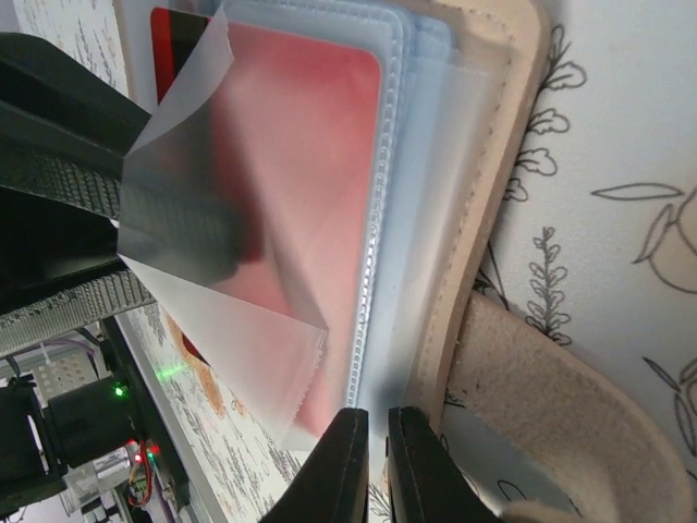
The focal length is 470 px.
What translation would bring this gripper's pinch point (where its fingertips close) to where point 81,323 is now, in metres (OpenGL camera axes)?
(-0.067, 0.021, -0.012)

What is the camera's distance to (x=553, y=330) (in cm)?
6.4

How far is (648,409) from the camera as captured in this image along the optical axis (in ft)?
0.18

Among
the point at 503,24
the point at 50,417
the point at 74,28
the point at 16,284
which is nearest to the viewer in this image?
the point at 503,24

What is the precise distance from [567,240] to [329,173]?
42 mm

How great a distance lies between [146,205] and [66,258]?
36 millimetres

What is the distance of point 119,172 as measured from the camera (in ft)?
0.30

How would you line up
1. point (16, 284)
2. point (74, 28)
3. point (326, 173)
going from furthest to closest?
point (74, 28)
point (16, 284)
point (326, 173)

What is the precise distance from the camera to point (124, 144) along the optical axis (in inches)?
4.16

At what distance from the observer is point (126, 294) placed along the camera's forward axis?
10.6 centimetres

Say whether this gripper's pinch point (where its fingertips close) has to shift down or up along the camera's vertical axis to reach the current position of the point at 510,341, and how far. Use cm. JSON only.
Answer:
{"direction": "up", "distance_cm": 2.3}

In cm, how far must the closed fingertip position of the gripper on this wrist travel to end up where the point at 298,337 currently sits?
2.8

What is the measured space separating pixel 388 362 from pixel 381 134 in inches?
1.67

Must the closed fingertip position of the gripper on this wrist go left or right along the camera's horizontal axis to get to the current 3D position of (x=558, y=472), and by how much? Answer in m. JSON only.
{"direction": "right", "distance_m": 0.024}

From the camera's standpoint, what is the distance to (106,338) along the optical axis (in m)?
0.45

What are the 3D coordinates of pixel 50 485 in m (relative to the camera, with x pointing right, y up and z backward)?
(-0.222, -0.167, -0.358)

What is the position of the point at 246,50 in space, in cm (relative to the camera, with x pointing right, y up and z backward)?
(-1.9, 3.9, -8.8)

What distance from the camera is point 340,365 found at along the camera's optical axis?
100 millimetres

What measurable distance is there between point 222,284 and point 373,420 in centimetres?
4.3

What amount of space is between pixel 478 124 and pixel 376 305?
0.04 metres

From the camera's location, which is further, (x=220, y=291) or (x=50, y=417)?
(x=50, y=417)

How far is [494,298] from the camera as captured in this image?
0.07m

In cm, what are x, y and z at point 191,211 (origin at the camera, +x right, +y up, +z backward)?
(-3.0, 1.0, -9.2)

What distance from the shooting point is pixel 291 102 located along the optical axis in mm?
85

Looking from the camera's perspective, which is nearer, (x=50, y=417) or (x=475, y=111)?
(x=475, y=111)

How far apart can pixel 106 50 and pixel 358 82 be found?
0.19 metres

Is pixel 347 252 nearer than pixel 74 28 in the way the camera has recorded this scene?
Yes
